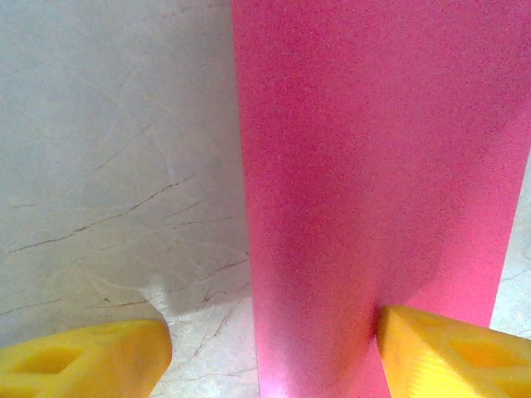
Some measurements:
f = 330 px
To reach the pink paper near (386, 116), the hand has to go right.
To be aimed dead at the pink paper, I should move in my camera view up.
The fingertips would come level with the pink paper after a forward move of 0.7 cm.
